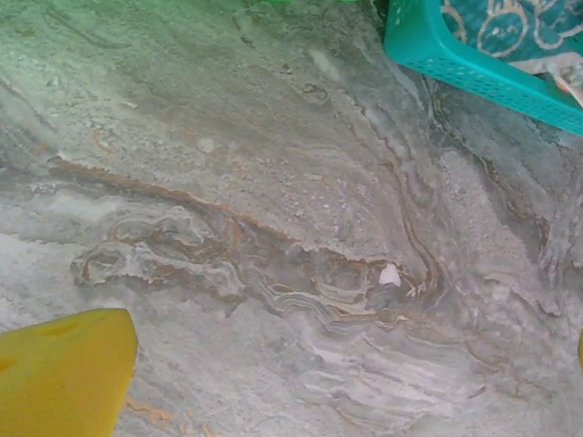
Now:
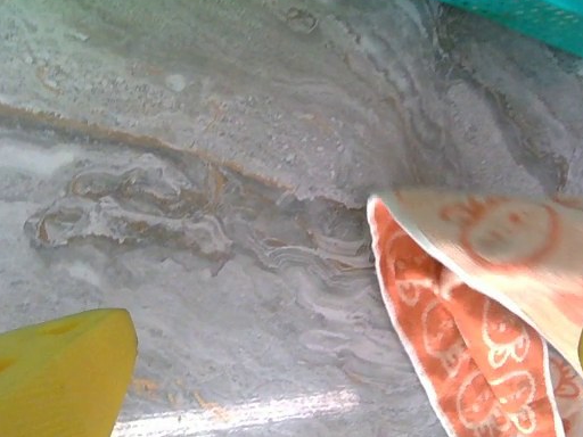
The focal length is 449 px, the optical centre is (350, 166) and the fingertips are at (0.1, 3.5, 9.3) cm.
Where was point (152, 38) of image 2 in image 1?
[189, 107]
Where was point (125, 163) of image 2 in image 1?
[159, 213]
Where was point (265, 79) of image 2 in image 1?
[282, 143]
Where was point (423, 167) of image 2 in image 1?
[416, 225]
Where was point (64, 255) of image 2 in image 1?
[101, 292]
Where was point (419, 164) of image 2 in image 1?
[413, 222]
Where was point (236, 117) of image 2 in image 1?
[255, 176]
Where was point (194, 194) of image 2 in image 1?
[214, 242]
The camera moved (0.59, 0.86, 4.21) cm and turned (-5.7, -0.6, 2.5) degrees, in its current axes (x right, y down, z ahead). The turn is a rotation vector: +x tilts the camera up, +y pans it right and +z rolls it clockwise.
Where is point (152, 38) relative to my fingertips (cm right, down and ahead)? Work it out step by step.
In image 1: (189, 107)
Lens distortion: small
With the camera's turn undone = (189, 107) rotated by (5.7, 0.6, -2.5) degrees = (188, 68)
Shift in x = 188 - 152 = 36 px
Pixels from centre = 188 - 350 = -162 px
Depth = (focal length · move right - pixels from centre · move ahead) / shift = (449 · 0.59 - (-162) · 4.21) / 36 = (264.91 - (-682.02)) / 36 = 946.93 / 36 = 26.3 cm
Right of the camera ≈ -11.8 cm
Down from the camera ≈ -7.6 cm
From the fingertips = (right, down, depth) - fingertips = (-11.8, -7.6, 26.3) - (0.1, 3.5, 9.3) = (-11.9, -11.1, 17.0) cm
Between the fingers? no
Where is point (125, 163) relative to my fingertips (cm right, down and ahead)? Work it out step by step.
In image 1: (159, 213)
Lens distortion: small
With the camera's turn undone = (159, 213) rotated by (5.7, 0.6, -2.5) degrees = (167, 176)
Shift in x = 167 - 125 = 42 px
Pixels from centre = 167 - 350 = -183 px
Depth = (focal length · move right - pixels from centre · move ahead) / shift = (449 · 0.59 - (-183) · 4.21) / 42 = (264.91 - (-770.43)) / 42 = 1035.34 / 42 = 24.7 cm
Right of the camera = (x - centre x) · depth / focal length = (125 - 350) · 24.7 / 449 = -12.4 cm
Down from the camera = (y - centre y) · depth / focal length = (163 - 166) · 24.7 / 449 = -0.2 cm
From the fingertips = (right, down, depth) - fingertips = (-12.4, -0.2, 24.7) - (0.1, 3.5, 9.3) = (-12.5, -3.7, 15.4) cm
Between the fingers? no
